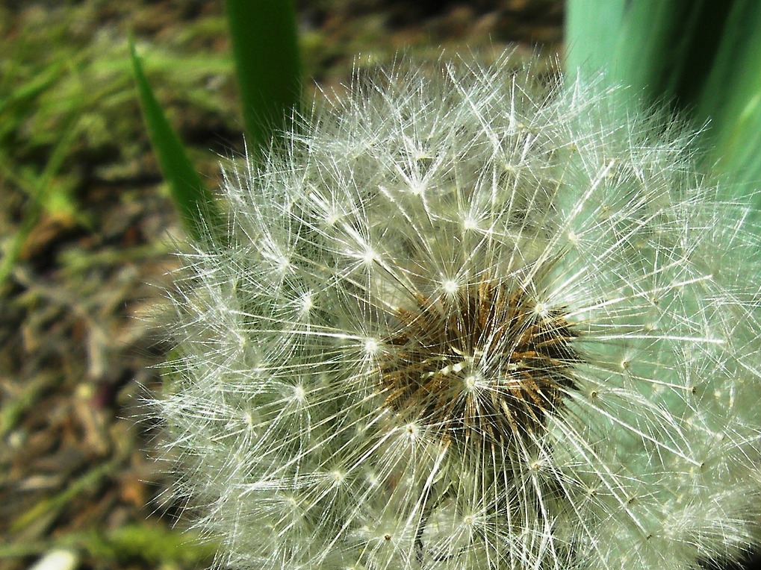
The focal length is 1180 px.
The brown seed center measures 1.6 centimeters across.
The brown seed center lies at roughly 9.2 centimeters from the camera.
